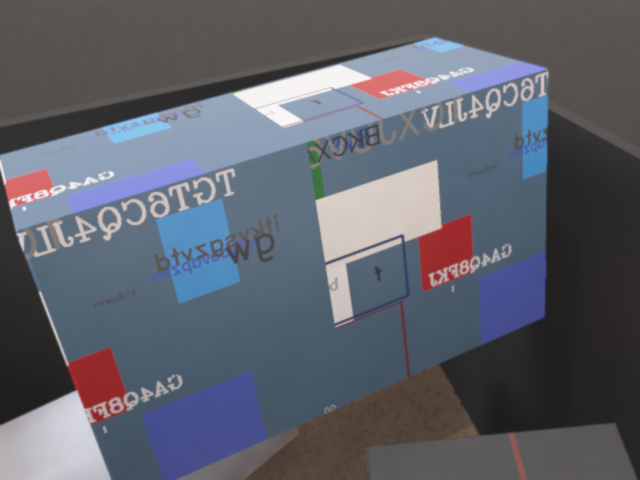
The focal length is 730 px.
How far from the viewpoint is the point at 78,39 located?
12.412 ft

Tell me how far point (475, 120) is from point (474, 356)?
223 millimetres

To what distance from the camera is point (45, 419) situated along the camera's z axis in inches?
10.93

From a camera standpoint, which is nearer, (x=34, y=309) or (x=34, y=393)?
(x=34, y=309)

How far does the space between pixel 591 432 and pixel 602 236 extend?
0.317ft

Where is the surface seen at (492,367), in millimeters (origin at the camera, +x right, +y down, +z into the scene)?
(96, 71, 406)

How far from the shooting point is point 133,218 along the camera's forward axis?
0.626 feet

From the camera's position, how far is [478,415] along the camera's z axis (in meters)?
0.43

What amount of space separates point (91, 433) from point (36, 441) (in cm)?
2.0

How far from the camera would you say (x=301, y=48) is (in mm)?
3589

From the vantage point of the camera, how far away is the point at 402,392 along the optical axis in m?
0.33

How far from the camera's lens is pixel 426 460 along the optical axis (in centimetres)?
22.9

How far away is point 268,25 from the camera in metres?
3.89

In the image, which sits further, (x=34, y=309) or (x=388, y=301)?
(x=34, y=309)

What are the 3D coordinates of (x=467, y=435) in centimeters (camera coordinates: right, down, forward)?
(6.2, 8.2, 30.5)

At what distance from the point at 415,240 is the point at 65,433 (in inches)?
5.83

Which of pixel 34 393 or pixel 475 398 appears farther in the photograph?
pixel 475 398
